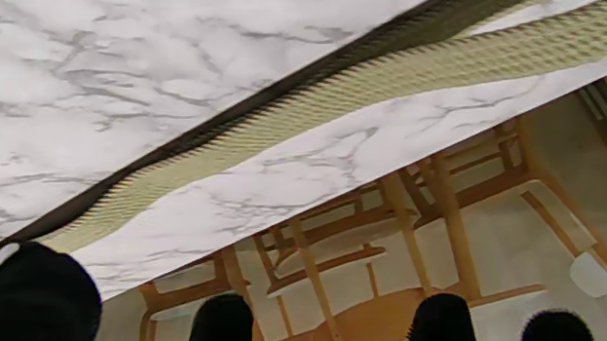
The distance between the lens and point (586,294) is 56.1 centimetres.
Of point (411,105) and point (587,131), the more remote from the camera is point (587,131).
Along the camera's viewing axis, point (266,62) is 25.7 centimetres out.
